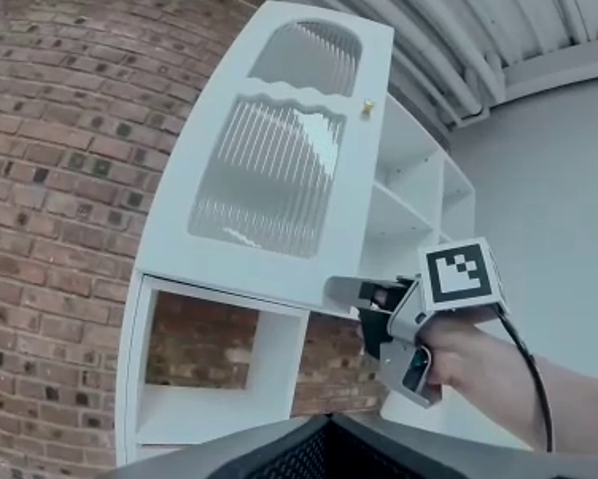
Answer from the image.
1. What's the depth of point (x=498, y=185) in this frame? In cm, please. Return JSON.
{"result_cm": 114.6}
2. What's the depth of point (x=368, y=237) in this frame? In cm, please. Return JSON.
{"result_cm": 84.6}
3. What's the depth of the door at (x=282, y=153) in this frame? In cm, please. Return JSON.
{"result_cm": 42.5}
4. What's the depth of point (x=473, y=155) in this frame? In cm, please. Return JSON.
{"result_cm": 134.5}
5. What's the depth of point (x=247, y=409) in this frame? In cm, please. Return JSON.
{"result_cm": 43.2}
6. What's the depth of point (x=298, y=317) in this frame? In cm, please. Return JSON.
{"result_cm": 42.8}
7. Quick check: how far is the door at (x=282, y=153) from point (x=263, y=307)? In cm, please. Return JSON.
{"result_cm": 27.1}
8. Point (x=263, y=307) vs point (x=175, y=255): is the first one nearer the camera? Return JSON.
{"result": false}
